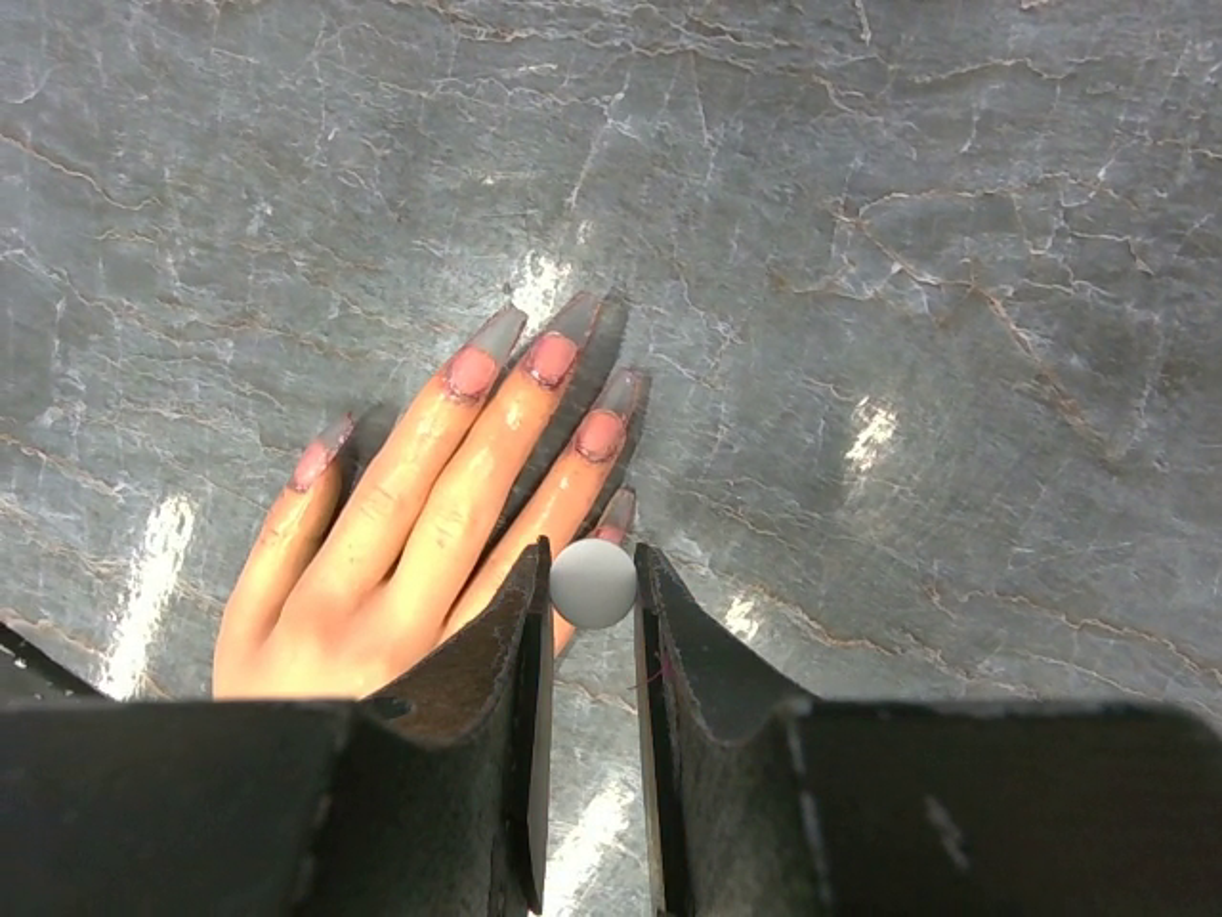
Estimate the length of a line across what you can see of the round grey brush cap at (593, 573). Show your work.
Physical size ≈ 1.6 cm
Opposite edges: (593, 539), (593, 627)
Size in pixels = 627 - 539 = 88 px
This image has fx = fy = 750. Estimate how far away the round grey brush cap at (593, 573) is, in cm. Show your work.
Distance from the camera = focal length * physical size / size in pixels = 750 * 1.6 / 88 = 13.6 cm
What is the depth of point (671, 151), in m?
0.174
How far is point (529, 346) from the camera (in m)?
0.173
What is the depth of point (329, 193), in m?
0.197
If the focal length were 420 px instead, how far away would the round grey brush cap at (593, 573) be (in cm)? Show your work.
Distance from the camera = focal length * physical size / size in pixels = 420 * 1.6 / 88 = 7.6 cm
